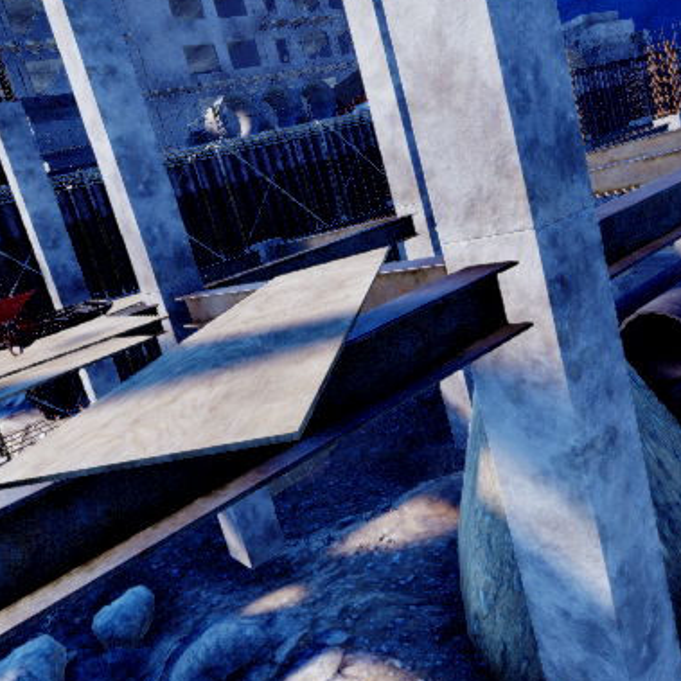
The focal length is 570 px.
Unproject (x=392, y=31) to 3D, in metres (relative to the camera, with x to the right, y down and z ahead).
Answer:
(0.27, -1.74, 3.30)

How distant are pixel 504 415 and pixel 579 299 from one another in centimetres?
83

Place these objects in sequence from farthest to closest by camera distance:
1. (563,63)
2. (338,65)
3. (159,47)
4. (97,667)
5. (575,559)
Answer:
(338,65) > (159,47) > (97,667) > (575,559) > (563,63)

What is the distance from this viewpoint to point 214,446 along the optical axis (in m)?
1.61

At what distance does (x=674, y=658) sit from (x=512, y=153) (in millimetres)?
3445

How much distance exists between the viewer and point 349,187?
70.6ft

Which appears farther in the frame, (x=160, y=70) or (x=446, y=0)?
(x=160, y=70)

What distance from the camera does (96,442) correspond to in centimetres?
192

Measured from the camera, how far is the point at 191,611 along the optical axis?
324 inches

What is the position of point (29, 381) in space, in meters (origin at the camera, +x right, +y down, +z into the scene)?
(-2.13, 0.28, 3.66)

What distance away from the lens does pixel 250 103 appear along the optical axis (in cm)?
1942

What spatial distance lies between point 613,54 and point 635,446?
3769 cm

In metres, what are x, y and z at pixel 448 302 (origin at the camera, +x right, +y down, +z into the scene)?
(0.54, -0.20, 3.13)

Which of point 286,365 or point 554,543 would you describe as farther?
point 554,543

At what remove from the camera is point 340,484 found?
11677 millimetres

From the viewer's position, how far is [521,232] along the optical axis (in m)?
3.19

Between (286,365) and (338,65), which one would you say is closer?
(286,365)

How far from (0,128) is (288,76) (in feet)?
140

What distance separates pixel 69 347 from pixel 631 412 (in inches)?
157

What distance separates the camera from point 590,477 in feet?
11.4

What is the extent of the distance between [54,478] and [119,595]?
8.35 metres

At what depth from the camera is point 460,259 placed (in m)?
3.53

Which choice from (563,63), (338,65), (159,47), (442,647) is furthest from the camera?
(338,65)
